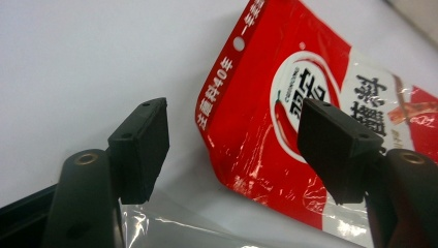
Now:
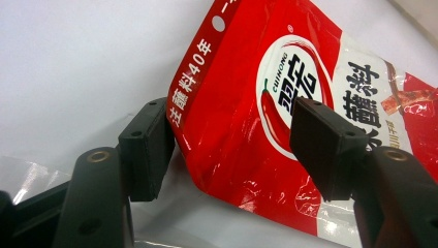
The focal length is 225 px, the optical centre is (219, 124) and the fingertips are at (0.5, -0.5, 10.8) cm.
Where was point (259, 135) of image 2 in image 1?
[272, 139]
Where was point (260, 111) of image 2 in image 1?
[273, 118]
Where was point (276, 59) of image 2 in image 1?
[288, 73]
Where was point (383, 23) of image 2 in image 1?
[394, 38]
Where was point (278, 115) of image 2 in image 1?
[289, 122]
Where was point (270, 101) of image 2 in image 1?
[282, 110]
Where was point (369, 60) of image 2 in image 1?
[377, 73]
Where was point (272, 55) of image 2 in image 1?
[285, 69]
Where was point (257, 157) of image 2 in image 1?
[270, 159]
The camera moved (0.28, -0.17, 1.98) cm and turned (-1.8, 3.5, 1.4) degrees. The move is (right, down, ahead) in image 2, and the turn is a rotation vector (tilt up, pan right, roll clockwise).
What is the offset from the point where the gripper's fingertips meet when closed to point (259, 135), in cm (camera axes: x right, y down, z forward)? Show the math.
Match in image 1: (272, 139)
Lens distortion: small
With the camera's turn undone = (272, 139) rotated by (1.8, -3.5, -1.4) degrees = (258, 131)
Parallax in y = 131 - 135 = -4 px, too small to triangulate
Estimated depth ≈ 11.9 cm
Right of the camera = (x - centre x) * depth / focal length = (259 - 219) * 11.9 / 225 = 2.1 cm
Down from the camera = (y - centre y) * depth / focal length = (135 - 124) * 11.9 / 225 = 0.6 cm
Offset = (right, down, depth) - fingertips = (2.1, 0.6, 11.9) - (0.5, -0.5, 10.8) = (1.6, 1.1, 1.1) cm
Between the fingers? maybe
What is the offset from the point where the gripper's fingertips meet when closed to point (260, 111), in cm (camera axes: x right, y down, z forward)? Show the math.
Match in image 1: (273, 118)
Lens distortion: small
With the camera's turn undone = (273, 118) rotated by (1.8, -3.5, -1.4) degrees = (258, 110)
Parallax in x = 258 - 260 = -2 px, too small to triangulate
Estimated depth ≈ 12.3 cm
Right of the camera = (x - centre x) * depth / focal length = (260 - 219) * 12.3 / 225 = 2.2 cm
Down from the camera = (y - centre y) * depth / focal length = (111 - 124) * 12.3 / 225 = -0.7 cm
Offset = (right, down, depth) - fingertips = (2.2, -0.7, 12.3) - (0.5, -0.5, 10.8) = (1.7, -0.2, 1.5) cm
Between the fingers? no
